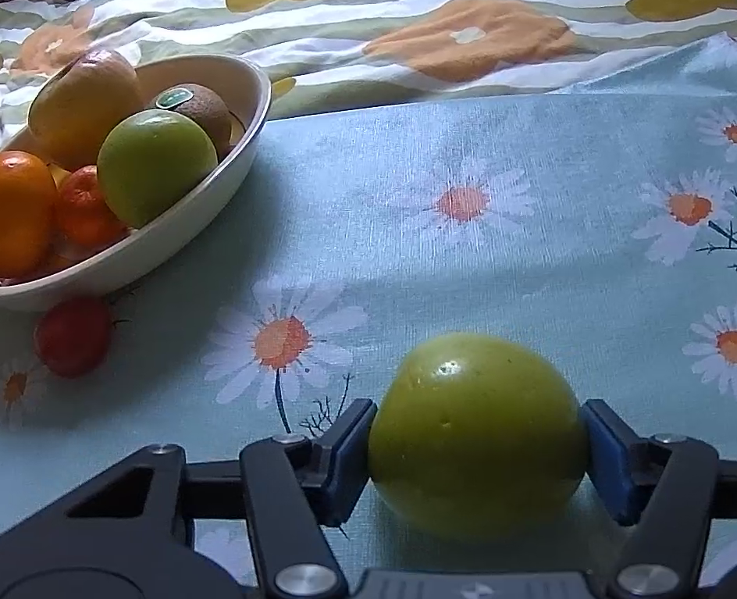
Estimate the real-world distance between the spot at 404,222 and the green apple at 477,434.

14.6 centimeters

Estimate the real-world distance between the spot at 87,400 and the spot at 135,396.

2.4 centimeters

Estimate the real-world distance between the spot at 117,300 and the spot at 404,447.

17.8 centimeters

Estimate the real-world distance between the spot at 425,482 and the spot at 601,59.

67.6 centimeters

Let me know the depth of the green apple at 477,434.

11.2 centimeters

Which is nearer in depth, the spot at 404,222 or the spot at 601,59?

The spot at 404,222

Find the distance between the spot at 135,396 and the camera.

21.1 centimeters

